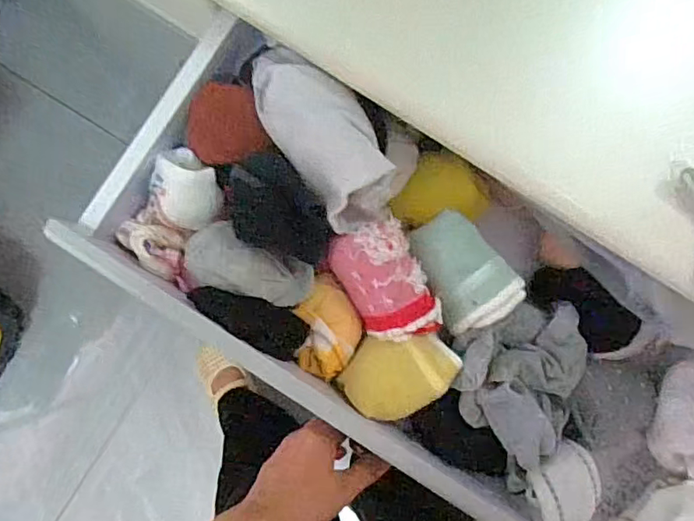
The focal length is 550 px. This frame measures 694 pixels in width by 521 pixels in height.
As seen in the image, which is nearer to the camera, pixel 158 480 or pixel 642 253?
pixel 642 253

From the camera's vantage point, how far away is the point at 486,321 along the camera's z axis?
1.392 ft

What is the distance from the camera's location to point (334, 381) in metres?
0.47

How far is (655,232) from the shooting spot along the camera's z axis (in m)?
0.39

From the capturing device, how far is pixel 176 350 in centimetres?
108.5

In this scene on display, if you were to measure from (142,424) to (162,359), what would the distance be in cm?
12.7

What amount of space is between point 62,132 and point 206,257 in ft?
3.29

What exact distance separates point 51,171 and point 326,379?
1060 mm

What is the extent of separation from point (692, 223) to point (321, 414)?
299 millimetres

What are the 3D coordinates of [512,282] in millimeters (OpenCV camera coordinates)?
(125, 17, 417)

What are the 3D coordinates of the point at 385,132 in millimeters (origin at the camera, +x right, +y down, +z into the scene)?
(31, -102, 445)

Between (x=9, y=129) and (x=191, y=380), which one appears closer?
(x=191, y=380)

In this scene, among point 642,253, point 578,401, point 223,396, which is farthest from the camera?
point 223,396

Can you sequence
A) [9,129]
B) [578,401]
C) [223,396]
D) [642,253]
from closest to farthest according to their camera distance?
[642,253] → [578,401] → [223,396] → [9,129]

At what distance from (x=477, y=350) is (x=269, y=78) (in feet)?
0.85

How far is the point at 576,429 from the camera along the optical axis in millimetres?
440

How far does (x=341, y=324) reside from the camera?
453 mm

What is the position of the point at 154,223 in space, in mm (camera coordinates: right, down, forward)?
(-162, -31, 467)

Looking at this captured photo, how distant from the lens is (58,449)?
107.0 cm

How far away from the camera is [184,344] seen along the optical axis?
108.4 centimetres

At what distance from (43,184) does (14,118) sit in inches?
5.83

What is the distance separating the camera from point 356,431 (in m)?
0.43

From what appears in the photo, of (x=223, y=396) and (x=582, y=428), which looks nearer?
(x=582, y=428)
